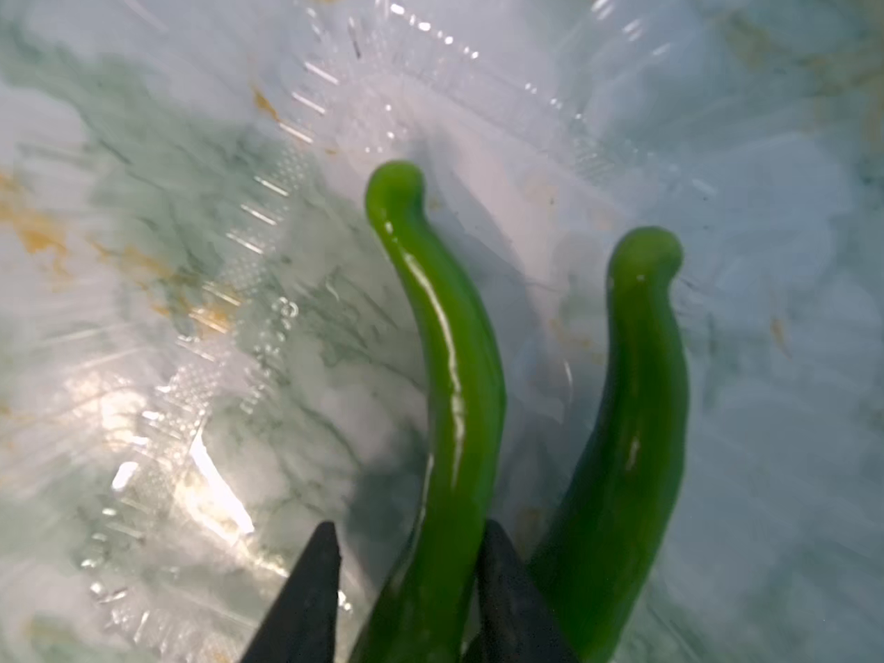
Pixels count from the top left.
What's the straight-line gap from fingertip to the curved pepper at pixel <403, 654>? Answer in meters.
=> Around 0.017 m, I'd say.
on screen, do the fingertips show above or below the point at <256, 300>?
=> In the picture, the fingertips are below the point at <256, 300>.
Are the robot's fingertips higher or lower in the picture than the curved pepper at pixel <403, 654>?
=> The robot's fingertips are higher in the picture.
